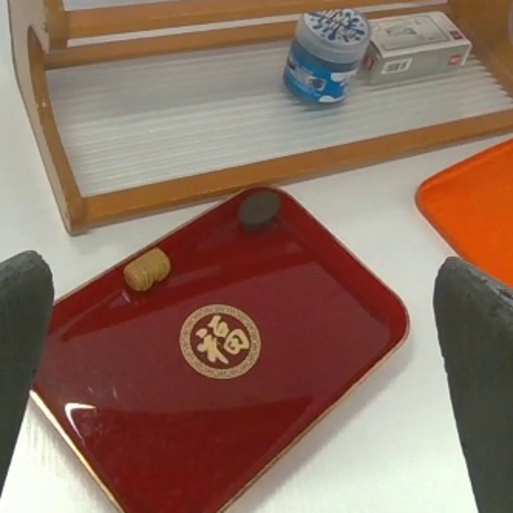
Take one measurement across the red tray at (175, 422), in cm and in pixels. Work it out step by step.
Physical span ~ 24.0 cm
Edges: (82, 461), (326, 231)
Apparent span = sqrt((326 - 82)**2 + (461 - 231)**2) = 335 px
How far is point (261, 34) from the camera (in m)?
0.670
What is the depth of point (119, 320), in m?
0.453
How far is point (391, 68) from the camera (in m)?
0.647
